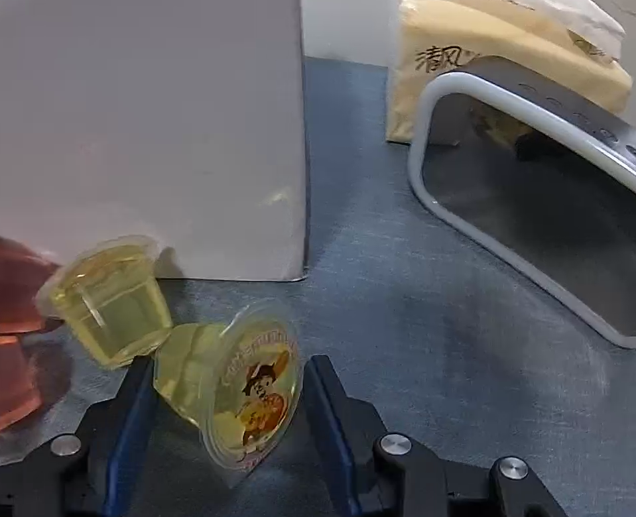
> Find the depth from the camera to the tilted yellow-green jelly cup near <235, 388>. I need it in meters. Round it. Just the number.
0.10
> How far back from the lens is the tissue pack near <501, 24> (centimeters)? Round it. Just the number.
16
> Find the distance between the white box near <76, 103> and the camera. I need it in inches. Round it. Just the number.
3
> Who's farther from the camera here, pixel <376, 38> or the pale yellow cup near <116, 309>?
pixel <376, 38>
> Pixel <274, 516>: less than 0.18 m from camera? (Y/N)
Y.
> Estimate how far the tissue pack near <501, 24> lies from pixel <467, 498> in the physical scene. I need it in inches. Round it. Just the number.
7
